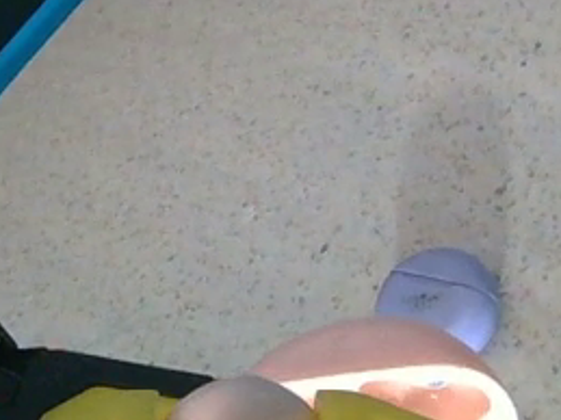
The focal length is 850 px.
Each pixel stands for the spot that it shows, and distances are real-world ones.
I'd like to know the distance between the spot at (96,302) and the spot at (523,3). -> 27.8 cm
Guess how far the spot at (460,295) is from the lens. -> 33.0 cm
What's the additional depth of the spot at (148,250) compared with the spot at (302,312)? -> 8.1 cm
Would you say the spot at (96,302) or the spot at (230,371) is farther from the camera? -> the spot at (96,302)
Compute the depth of the spot at (523,3) in camera coordinates. -> 43.4 cm
From this vantage point, how far off is the spot at (289,289)? -> 40.6 cm
Distance, the spot at (289,289) to the spot at (148,250)? -> 10.4 cm
Checking: how far is the spot at (230,371) from the spot at (460,295)? -> 11.9 cm
